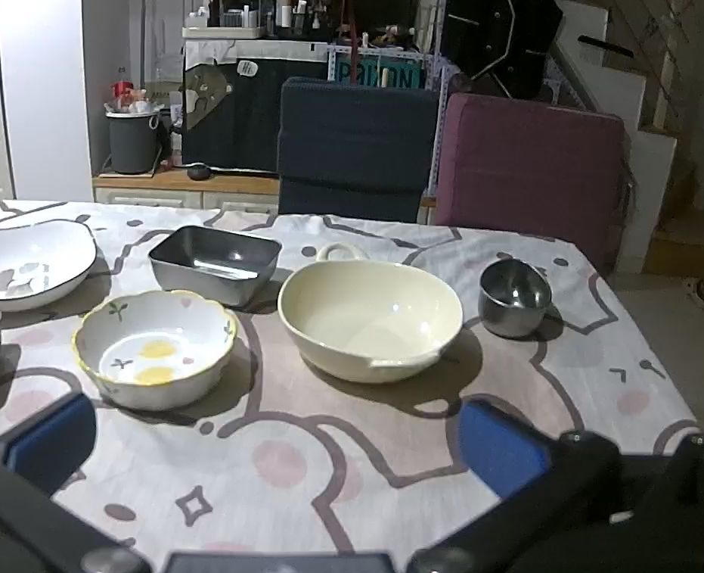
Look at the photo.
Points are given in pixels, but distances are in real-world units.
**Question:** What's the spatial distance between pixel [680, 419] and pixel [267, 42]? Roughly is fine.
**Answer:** Around 1994 mm

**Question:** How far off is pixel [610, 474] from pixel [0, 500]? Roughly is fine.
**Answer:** Around 91 mm

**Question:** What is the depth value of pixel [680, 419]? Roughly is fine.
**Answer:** Around 442 mm

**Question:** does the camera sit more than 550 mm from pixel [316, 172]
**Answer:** Yes

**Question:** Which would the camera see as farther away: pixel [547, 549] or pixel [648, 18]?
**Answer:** Pixel [648, 18]

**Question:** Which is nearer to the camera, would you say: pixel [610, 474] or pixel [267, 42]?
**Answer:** Pixel [610, 474]

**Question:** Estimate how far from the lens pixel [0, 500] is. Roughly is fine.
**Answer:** Around 61 mm

